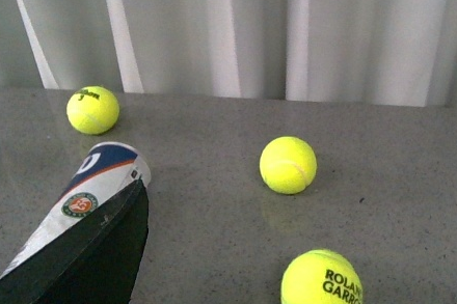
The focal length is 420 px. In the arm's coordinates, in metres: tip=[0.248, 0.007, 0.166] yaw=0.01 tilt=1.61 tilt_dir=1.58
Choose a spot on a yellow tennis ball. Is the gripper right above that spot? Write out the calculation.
Yellow tennis ball: at (322, 287)
Where the gripper would land: below the picture
Gap right in the picture ≈ 0.019 m
Gap up in the picture ≈ 0.137 m
Picture right, in the arm's axes = (cos(yaw), sin(yaw)) = (cos(0.01), sin(0.01)) = (1.000, 0.010)
Picture up, in the arm's axes = (-sin(yaw), cos(yaw)) = (-0.010, 1.000)
Move = gap right · picture right + gap up · picture up = 0.019 · (1.000, 0.010) + 0.137 · (-0.010, 1.000) = (0.018, 0.137) m
New position = tip + move = (0.248, 0.007) + (0.018, 0.137) = (0.266, 0.144) m
Length of the move = √(0.018² + 0.137²) = 0.138 m
Lined up (within 0.02 m)? 0.138 ≥ 0.02, so no
